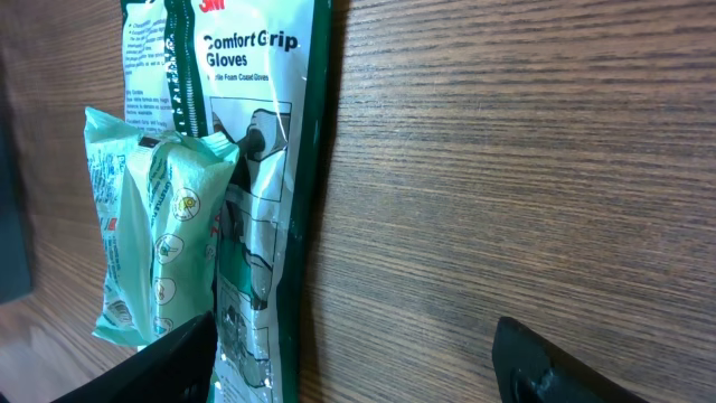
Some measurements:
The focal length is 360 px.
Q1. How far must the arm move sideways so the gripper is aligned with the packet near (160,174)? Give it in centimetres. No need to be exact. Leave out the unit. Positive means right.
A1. -8

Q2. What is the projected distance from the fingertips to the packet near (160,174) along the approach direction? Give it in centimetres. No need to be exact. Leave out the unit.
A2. 6

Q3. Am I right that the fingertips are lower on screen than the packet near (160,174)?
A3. yes

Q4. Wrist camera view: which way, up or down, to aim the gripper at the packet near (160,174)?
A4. up

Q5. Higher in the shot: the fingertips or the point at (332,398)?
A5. the fingertips

